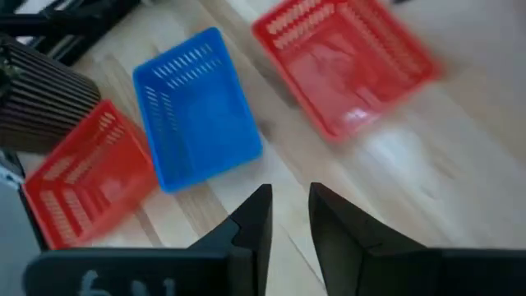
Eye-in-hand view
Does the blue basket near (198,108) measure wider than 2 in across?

yep

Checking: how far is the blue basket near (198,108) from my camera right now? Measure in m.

0.342 m, roughly.

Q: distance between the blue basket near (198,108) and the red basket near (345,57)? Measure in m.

~0.189 m

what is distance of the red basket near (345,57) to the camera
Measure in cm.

Estimated at 30.7 cm.

